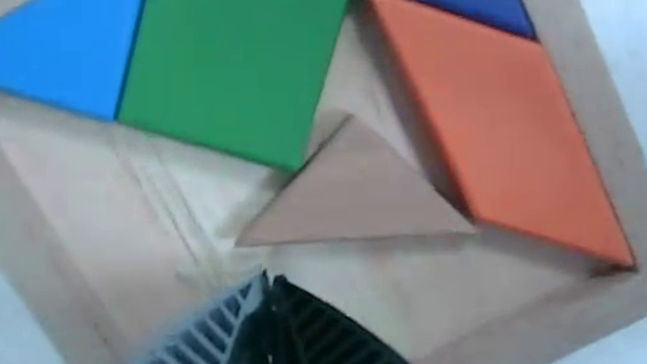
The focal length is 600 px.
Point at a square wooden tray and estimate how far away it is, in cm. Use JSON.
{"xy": [609, 136], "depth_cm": 11.9}
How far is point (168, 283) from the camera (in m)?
0.129
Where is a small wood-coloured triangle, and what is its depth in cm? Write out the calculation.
Position in the image: (358, 195)
Endpoints: (348, 118), (355, 238)
Span in the image = √((355 − 348)² + (238 − 118)²) = 120 px
Actual span ≈ 2.3 cm
Distance from the camera = focal length × actual span ÷ span in the image = 600 × 2.3 ÷ 120 = 11.5 cm
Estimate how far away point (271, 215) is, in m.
0.118
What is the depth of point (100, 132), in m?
0.122
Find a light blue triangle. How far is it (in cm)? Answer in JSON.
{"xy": [67, 35], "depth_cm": 11.0}
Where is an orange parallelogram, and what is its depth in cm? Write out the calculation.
Position in the image: (497, 124)
Endpoints: (442, 156), (565, 97)
Span in the image = √((565 − 442)² + (156 − 97)²) = 136 px
Actual span ≈ 2.6 cm
Distance from the camera = focal length × actual span ÷ span in the image = 600 × 2.6 ÷ 136 = 11.5 cm
